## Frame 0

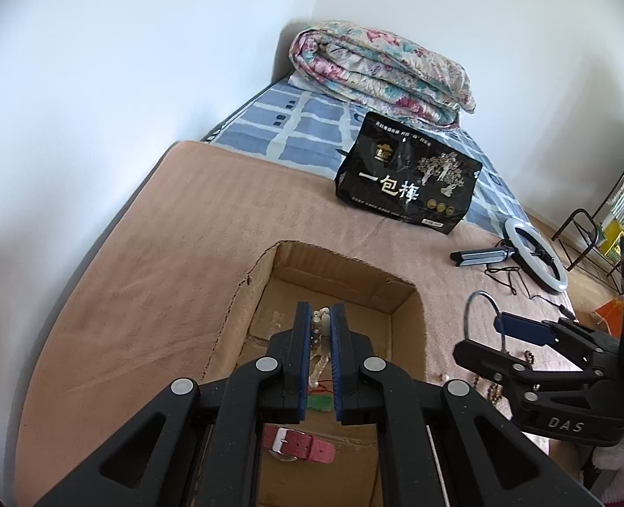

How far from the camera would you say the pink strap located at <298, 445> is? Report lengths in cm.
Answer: 15.3
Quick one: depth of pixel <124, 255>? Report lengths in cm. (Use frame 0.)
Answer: 26.8
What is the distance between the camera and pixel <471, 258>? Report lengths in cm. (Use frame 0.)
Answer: 41.6
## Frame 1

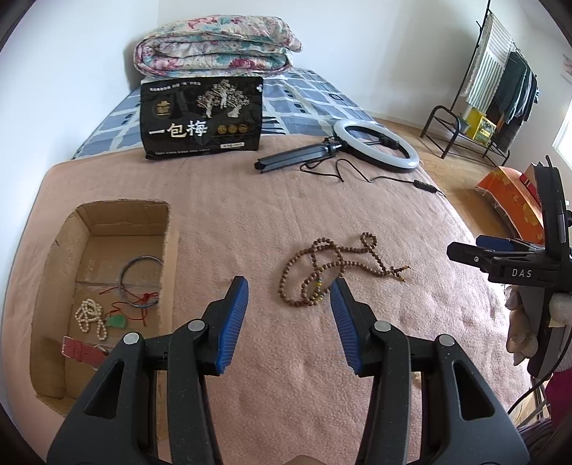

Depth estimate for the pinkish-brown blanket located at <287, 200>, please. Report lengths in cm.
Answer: 36.0
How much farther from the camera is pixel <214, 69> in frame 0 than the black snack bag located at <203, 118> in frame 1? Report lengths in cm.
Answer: 7.5
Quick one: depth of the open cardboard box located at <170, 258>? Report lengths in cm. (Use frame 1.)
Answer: 21.9
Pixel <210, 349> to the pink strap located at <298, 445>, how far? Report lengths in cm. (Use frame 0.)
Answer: 12.7
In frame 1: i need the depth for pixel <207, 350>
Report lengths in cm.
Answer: 6.9
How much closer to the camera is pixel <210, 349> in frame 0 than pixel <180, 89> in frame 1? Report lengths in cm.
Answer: 7.2
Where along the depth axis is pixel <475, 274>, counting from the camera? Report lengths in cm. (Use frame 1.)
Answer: 32.0
